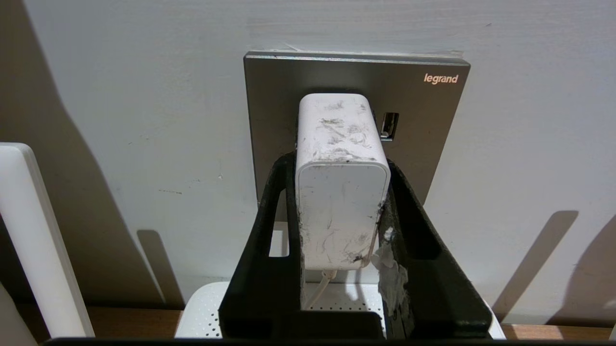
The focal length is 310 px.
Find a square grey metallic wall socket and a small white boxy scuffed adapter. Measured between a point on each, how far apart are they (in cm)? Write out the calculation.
Square grey metallic wall socket: pixel (433, 110), depth: about 13.2 cm
Small white boxy scuffed adapter: pixel (339, 183), depth: about 10.3 cm
Offset across the image: about 5.3 cm
Depth offset = 13.2 - 10.3 = 2.9 cm
Straight-line distance = sqrt(offset across the image^2 + depth offset^2) = sqrt(5.3^2 + 2.9^2) = 6.0 cm
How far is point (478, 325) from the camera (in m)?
0.066
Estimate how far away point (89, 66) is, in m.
0.134
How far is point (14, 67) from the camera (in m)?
0.135
